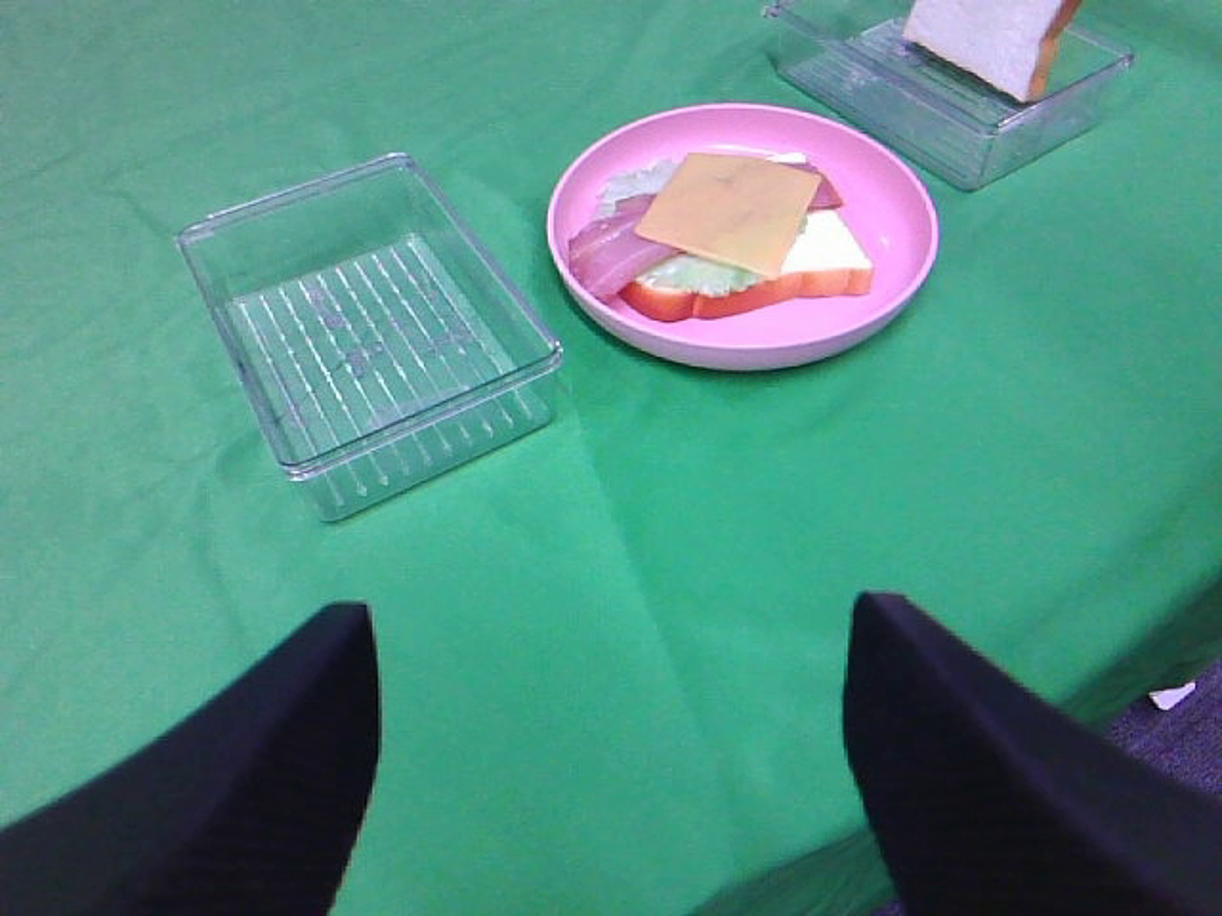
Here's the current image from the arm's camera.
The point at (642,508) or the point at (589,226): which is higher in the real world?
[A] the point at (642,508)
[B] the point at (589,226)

B

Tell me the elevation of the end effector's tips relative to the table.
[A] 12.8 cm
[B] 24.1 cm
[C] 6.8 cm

B

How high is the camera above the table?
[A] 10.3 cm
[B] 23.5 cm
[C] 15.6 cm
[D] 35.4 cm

D

